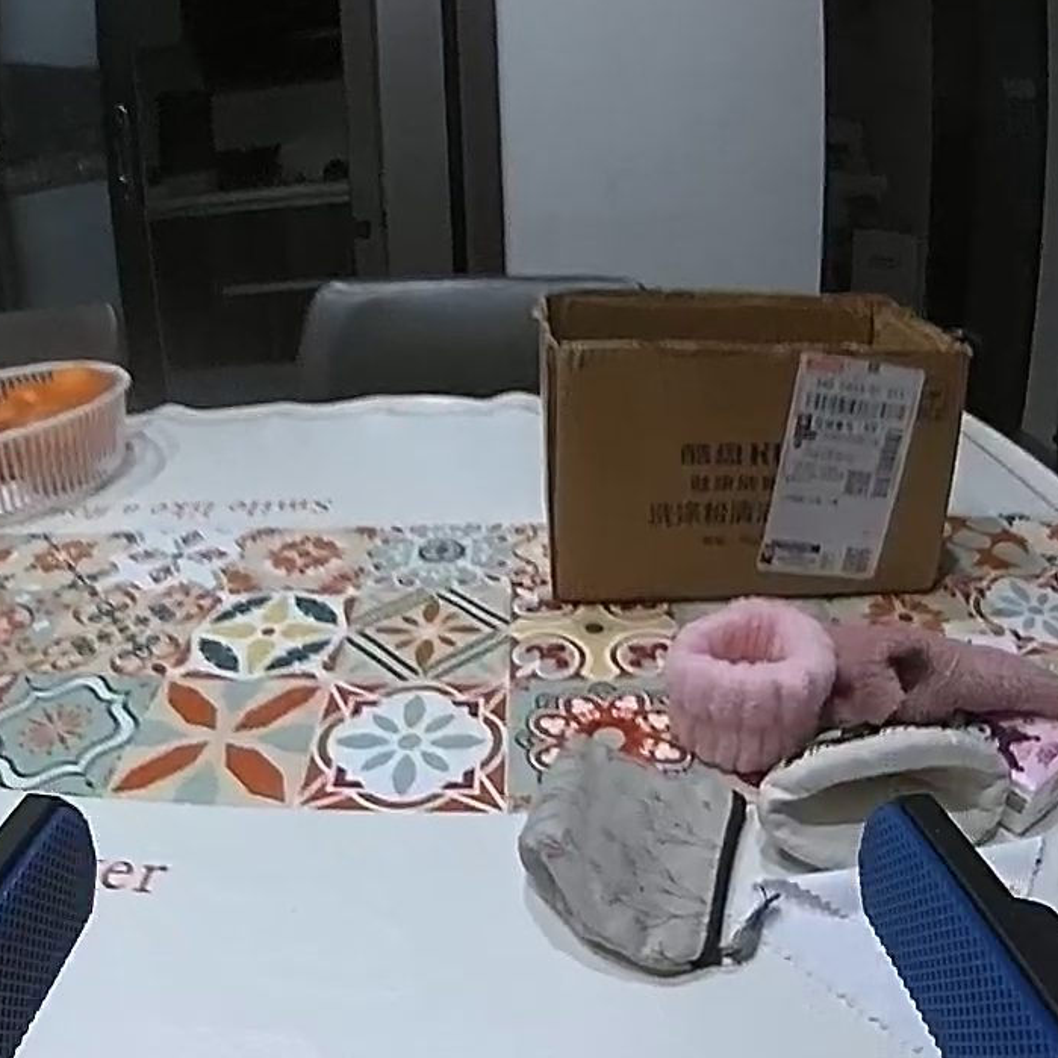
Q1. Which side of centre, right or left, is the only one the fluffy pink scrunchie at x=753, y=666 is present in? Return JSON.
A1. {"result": "right"}

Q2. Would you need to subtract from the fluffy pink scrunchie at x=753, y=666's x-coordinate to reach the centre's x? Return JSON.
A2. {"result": "yes"}

